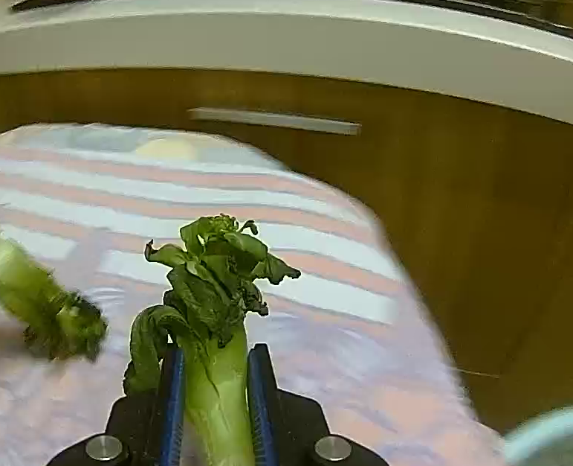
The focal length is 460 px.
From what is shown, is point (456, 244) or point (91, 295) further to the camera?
point (456, 244)

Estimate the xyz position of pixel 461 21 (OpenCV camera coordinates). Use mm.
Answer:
(145, -167, 320)

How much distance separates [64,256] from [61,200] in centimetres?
6.2

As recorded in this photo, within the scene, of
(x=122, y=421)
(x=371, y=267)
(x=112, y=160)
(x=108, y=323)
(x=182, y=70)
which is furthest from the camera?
(x=182, y=70)

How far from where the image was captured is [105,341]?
0.22 m

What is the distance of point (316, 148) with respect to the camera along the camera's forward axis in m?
0.40

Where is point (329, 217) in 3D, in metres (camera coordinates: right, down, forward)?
(0.027, -0.010, 0.288)

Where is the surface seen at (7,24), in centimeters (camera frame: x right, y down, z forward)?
(-28.7, -22.9, 38.6)

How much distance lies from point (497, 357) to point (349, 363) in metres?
0.38

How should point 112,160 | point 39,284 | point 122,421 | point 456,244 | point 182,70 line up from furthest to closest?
1. point 456,244
2. point 182,70
3. point 112,160
4. point 39,284
5. point 122,421

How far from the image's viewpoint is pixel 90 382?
0.20m

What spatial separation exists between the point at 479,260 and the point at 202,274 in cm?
37.3

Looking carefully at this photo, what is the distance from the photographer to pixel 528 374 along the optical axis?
1.666ft

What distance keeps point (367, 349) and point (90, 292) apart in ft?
0.52

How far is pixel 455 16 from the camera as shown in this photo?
331mm

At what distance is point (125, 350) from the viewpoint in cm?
21.9

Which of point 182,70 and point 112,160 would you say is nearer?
point 112,160

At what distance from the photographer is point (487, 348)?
19.69 inches

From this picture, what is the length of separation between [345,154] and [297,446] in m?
0.34

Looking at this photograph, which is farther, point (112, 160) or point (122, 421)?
point (112, 160)

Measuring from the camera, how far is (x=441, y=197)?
398mm

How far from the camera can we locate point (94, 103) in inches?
16.64

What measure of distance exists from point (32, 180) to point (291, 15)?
0.24 metres
